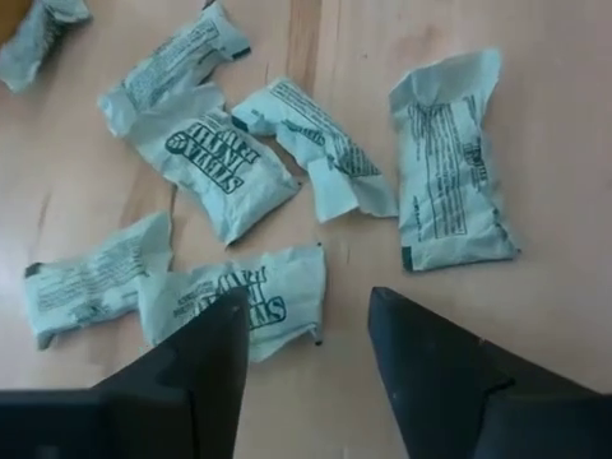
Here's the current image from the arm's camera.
**Let me know whether the surface at 466,290 is farther from the camera than 7 cm.**
yes

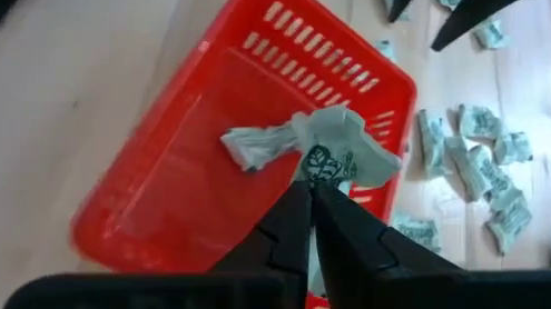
**Let me know whether the surface at 68,121 is farther from the camera than 11 cm.**
yes

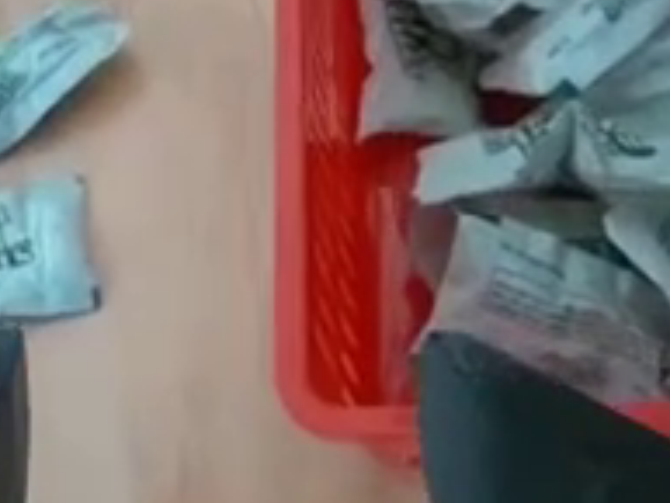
**Let me know whether the surface at 258,365 is farther from the camera than 50 cm.**
no

